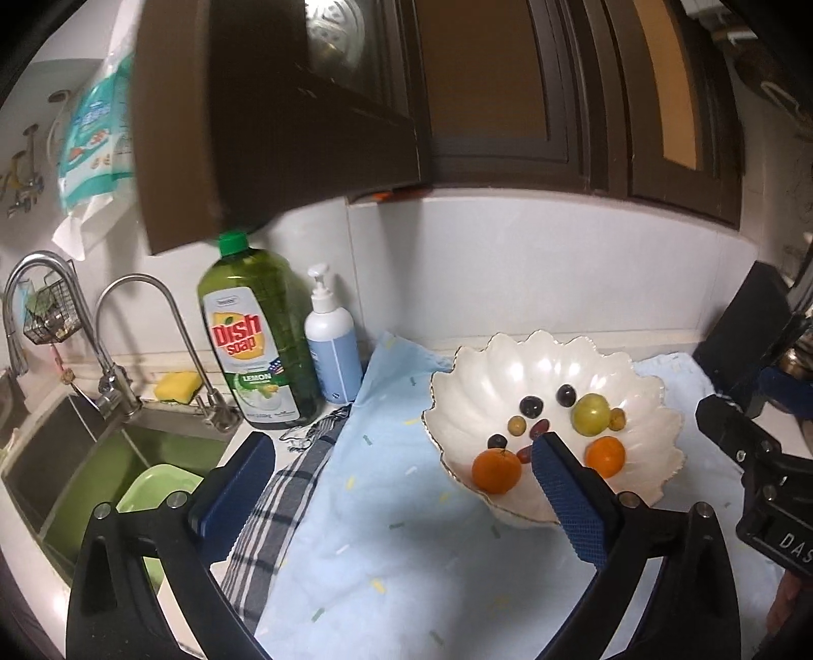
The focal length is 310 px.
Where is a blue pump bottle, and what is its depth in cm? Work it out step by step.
Position in the image: (333, 351)
Edges: (306, 339), (354, 329)
Size in the image = sqrt((354 - 306)**2 + (339 - 329)**2) = 49 px
Physical size ~ 5.9 cm
Distance from the camera = focal length * physical size / size in the image = 310 * 5.9 / 49 = 37.3 cm
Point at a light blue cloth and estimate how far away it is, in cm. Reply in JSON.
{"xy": [366, 559], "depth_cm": 22.4}
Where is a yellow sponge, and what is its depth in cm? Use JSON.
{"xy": [177, 386], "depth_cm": 44.9}
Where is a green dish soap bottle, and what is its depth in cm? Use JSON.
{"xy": [254, 345], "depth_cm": 31.3}
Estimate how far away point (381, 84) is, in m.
0.240
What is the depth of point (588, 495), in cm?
6.8
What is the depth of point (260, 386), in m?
0.339
